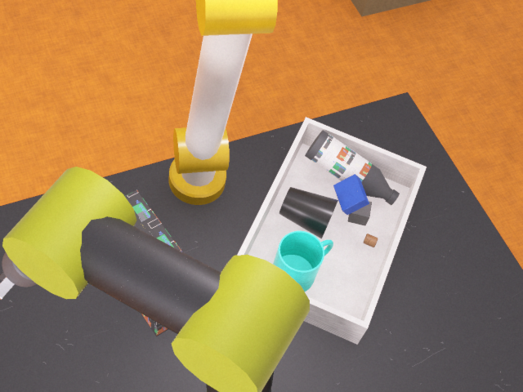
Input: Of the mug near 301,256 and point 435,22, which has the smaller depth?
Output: mug near 301,256
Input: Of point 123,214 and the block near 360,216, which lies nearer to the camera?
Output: point 123,214
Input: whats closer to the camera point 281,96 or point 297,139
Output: point 297,139
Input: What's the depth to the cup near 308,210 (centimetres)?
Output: 148
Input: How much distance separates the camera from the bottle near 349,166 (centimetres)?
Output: 155
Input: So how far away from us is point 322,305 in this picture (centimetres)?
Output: 138
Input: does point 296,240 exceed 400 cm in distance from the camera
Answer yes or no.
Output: No
